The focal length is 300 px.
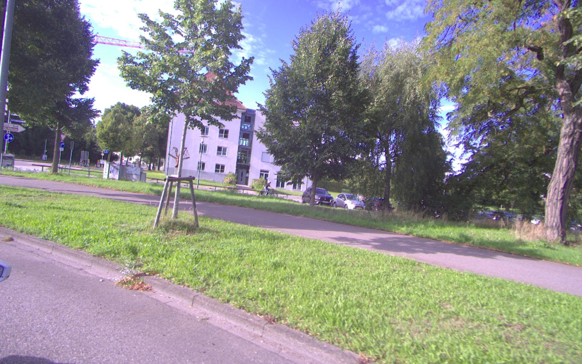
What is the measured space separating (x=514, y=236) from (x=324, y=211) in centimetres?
755

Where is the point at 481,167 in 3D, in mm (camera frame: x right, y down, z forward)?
(12447, -1440, 19700)

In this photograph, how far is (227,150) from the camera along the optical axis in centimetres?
4772

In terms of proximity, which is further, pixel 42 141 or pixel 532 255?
pixel 42 141

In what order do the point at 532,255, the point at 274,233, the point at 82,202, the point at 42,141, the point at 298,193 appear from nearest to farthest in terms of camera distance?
the point at 274,233 < the point at 532,255 < the point at 82,202 < the point at 298,193 < the point at 42,141

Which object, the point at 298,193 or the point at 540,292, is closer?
the point at 540,292

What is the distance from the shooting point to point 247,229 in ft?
26.8

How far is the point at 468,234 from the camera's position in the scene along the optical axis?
34.3 feet

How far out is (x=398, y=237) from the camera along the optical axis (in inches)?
396

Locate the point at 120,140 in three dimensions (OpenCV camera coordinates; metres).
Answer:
(-31.04, -8.59, 54.07)

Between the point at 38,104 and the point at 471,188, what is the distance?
22555mm

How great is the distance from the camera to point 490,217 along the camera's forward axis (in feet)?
55.1

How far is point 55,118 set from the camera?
68.0 feet

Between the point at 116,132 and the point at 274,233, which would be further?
the point at 116,132

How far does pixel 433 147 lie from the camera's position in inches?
698

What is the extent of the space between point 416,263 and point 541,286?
2.18 m

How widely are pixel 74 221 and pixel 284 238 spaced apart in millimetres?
4682

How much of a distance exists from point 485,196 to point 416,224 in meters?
12.1

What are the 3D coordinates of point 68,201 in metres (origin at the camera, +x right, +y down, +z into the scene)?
(-7.20, 0.36, 9.63)

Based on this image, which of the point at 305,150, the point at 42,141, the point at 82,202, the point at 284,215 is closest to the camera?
the point at 82,202

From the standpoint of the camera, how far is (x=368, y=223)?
1161cm

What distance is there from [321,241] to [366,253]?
1.15 meters

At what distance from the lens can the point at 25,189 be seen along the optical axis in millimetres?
11304
